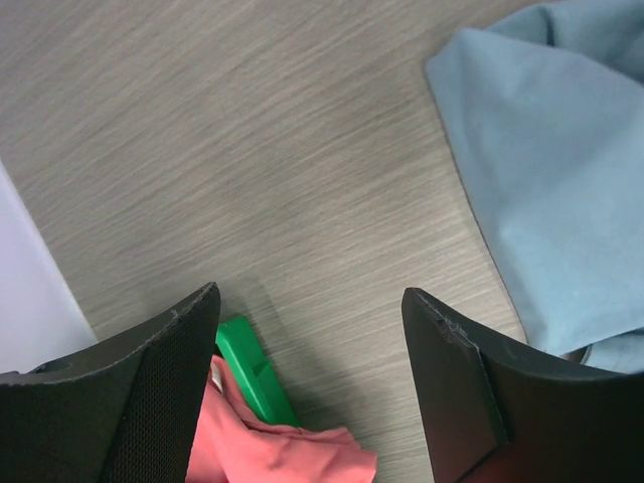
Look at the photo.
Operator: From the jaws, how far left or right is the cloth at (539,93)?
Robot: 130 millimeters right
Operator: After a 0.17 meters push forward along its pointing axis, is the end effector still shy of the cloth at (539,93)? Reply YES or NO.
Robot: NO
